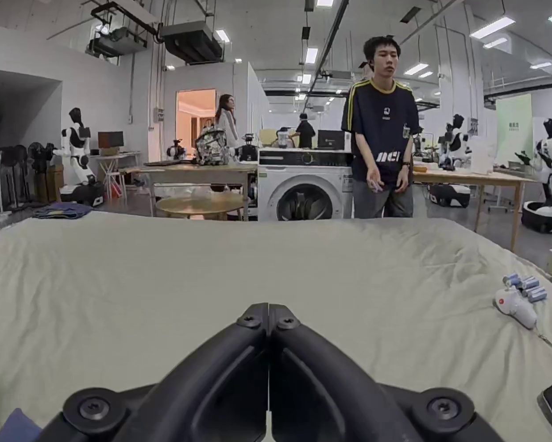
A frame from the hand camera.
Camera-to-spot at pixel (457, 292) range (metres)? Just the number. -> 0.48
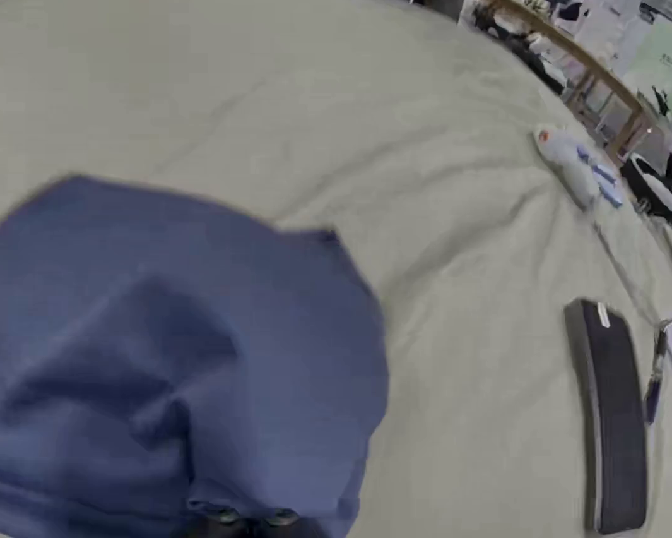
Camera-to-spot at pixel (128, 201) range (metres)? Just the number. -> 0.16
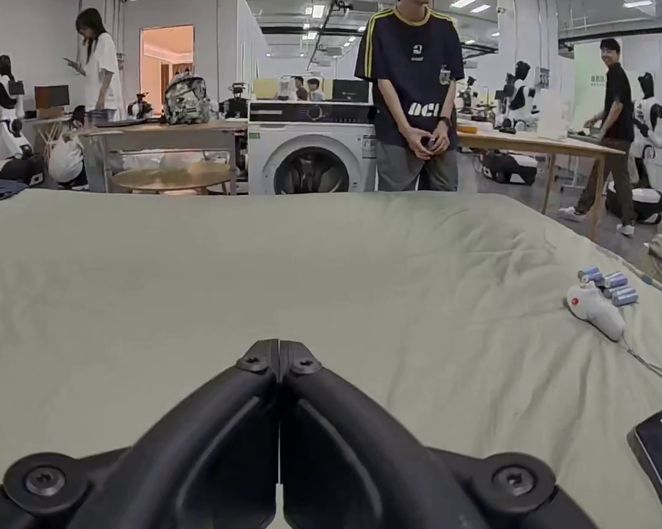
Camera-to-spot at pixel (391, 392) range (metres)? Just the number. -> 0.36
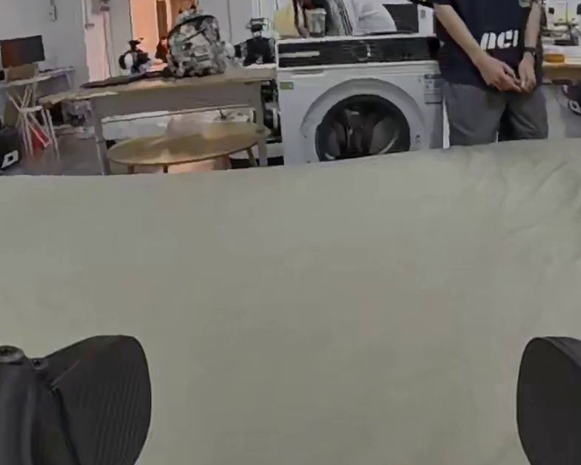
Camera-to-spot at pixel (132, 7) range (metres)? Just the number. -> 5.68
